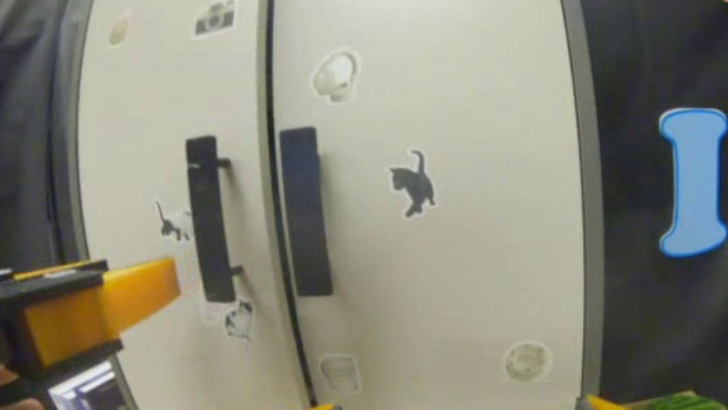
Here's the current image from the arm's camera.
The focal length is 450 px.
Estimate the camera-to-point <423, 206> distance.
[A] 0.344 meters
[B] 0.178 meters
[A] 0.344 meters
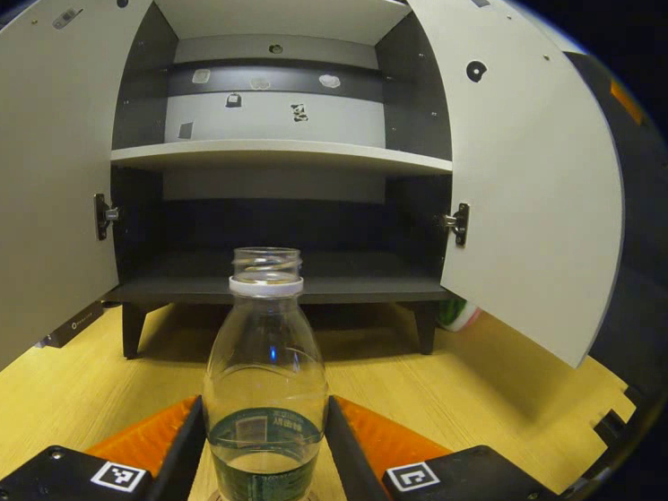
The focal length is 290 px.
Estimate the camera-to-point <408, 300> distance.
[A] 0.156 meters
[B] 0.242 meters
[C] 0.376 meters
[C] 0.376 meters
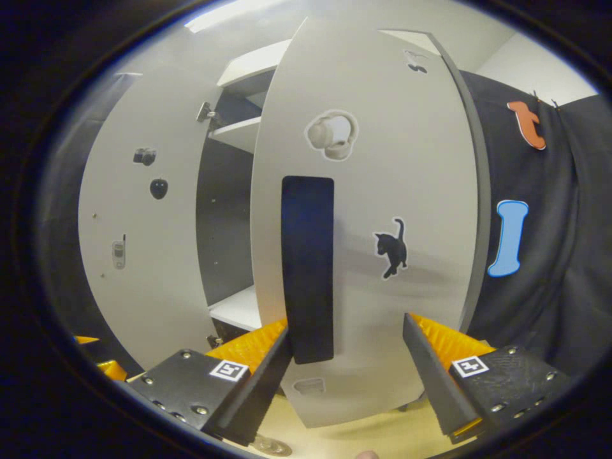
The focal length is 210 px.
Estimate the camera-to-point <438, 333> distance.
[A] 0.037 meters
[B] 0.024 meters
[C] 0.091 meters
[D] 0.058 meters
[C] 0.091 meters
